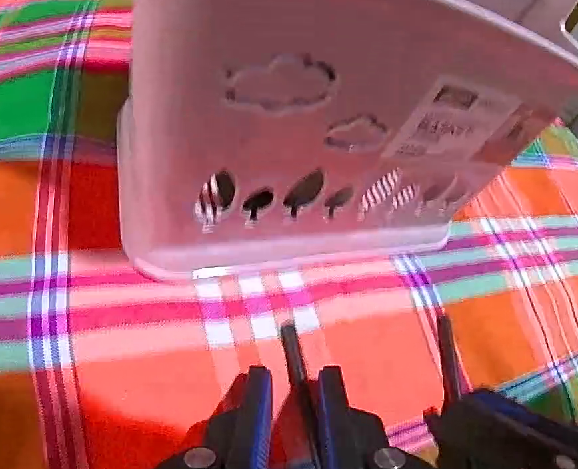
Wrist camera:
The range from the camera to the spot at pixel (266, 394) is 10.4 centimetres.
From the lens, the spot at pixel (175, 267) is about 13.5 centimetres away.
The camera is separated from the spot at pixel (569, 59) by 9.1 centimetres.
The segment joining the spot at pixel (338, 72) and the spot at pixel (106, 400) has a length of 10.8 centimetres.
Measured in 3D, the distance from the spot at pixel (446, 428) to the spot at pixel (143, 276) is 11.8 centimetres.
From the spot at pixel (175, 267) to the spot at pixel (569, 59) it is 14.2 centimetres.
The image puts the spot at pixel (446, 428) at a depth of 12.4 centimetres.
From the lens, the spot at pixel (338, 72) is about 8.5 centimetres away.
